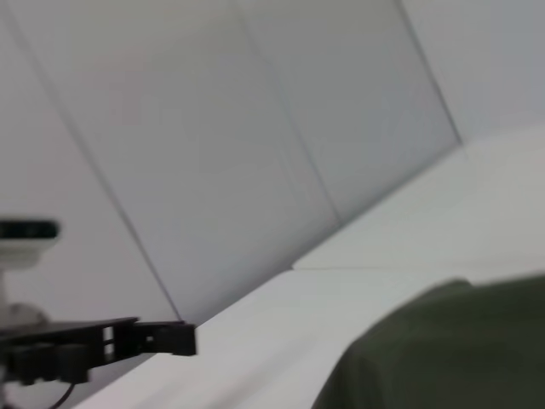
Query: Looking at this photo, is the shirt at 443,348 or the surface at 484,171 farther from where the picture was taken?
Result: My answer is the surface at 484,171.
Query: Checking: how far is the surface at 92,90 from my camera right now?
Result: Looks like 889 millimetres.
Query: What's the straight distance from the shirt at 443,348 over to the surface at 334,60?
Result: It's about 807 millimetres.
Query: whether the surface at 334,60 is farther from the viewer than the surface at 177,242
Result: yes
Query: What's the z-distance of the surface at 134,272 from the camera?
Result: 894 millimetres from the camera.
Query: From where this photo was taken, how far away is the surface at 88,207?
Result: Somewhere near 869 millimetres.
